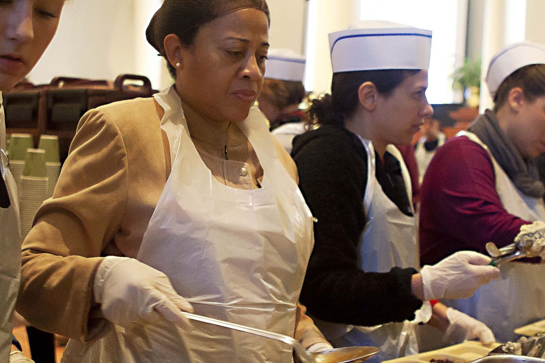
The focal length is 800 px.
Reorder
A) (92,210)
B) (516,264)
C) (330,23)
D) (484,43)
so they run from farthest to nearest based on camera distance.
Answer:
1. (484,43)
2. (330,23)
3. (516,264)
4. (92,210)

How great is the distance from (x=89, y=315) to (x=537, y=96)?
77.2 inches

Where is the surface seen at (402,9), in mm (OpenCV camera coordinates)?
(2274, -2993, 13947)

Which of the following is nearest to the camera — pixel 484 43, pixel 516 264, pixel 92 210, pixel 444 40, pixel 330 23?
pixel 92 210

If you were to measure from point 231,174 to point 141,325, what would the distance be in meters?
0.41

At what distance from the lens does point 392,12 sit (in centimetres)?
1396

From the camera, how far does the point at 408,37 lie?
2.57 meters

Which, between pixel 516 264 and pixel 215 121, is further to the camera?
pixel 516 264

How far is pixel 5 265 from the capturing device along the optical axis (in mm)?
1337

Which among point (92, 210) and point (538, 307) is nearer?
point (92, 210)

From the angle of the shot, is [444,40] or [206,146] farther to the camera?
[444,40]

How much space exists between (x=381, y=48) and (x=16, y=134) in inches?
68.0

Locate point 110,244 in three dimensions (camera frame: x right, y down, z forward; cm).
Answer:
(-36, 14, 179)

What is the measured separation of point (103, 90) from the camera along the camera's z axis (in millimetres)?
3744

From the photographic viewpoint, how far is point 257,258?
1.76 metres

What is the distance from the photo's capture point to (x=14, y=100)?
4.38m

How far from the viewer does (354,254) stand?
7.45ft

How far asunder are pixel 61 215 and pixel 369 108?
3.90 ft

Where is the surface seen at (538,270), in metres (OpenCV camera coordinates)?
(0.97, 0.32, 2.87)

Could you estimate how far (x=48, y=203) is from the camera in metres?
1.69

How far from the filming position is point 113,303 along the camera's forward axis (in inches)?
60.8

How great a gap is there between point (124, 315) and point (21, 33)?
0.59 metres

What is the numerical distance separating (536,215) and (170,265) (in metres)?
1.79
